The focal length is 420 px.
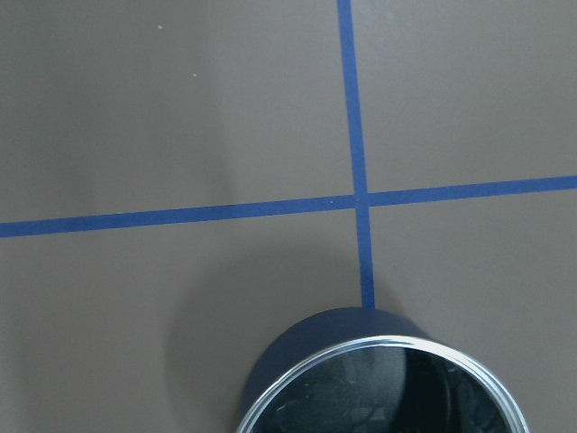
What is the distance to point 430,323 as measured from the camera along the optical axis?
0.315 m

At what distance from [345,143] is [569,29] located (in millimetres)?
191

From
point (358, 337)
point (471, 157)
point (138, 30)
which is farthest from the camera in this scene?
point (471, 157)

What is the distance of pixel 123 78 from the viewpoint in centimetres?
29.1

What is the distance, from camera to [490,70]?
30.9 cm

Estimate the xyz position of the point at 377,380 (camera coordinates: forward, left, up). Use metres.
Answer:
(0.309, -0.066, -0.120)

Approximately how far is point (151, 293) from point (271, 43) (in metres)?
0.198

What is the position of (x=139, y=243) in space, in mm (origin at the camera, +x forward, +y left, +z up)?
(297, 106, -18)

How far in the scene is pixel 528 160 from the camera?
31.4 centimetres

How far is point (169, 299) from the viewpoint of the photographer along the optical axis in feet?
0.987

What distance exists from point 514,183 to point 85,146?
0.313m

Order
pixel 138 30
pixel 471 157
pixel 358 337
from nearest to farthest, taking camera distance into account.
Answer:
pixel 358 337 → pixel 138 30 → pixel 471 157

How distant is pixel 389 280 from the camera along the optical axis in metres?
0.311

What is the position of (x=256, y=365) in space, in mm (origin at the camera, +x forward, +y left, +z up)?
(302, 23, -106)

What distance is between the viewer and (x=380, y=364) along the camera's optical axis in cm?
30.8

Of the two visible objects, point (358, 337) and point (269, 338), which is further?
point (269, 338)

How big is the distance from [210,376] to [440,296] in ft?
0.592

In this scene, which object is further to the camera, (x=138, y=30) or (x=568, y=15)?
(x=568, y=15)

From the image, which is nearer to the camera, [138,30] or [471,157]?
[138,30]

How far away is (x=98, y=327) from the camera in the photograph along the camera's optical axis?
0.978 feet

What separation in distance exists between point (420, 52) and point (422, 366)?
0.230 metres

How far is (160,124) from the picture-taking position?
294mm

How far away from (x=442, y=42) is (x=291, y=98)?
0.118 meters
